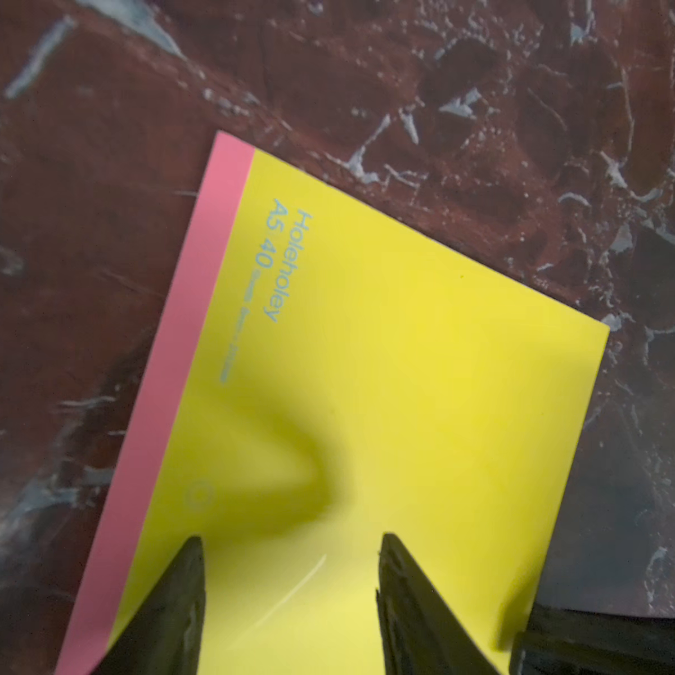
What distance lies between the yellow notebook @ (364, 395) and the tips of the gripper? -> About 45mm straight-line.
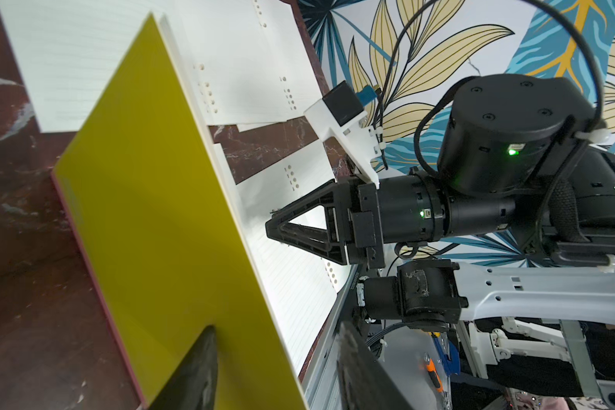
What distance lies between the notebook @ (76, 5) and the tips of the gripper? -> About 260mm straight-line.
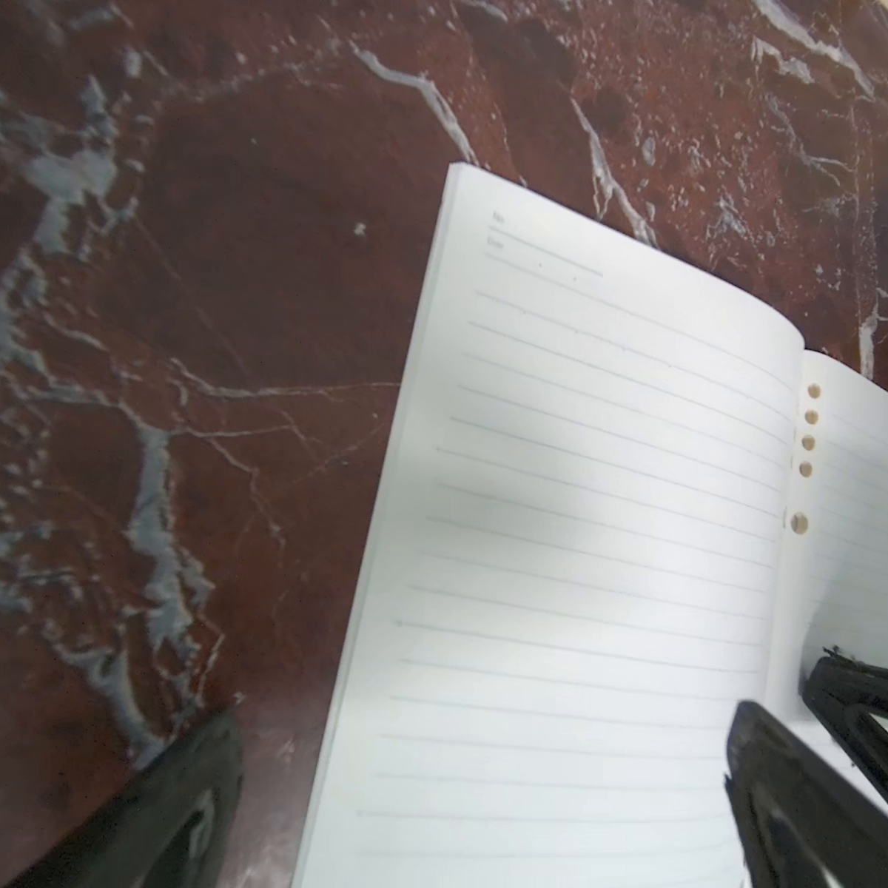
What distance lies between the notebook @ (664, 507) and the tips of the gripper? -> About 92mm straight-line.
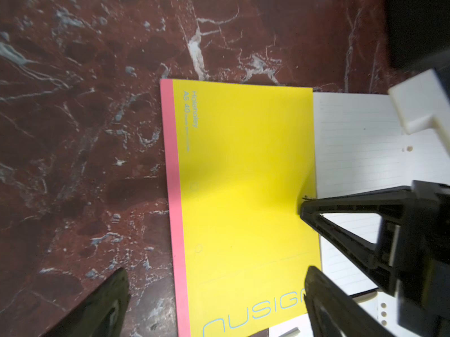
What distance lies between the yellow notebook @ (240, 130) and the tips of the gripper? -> About 117mm straight-line.
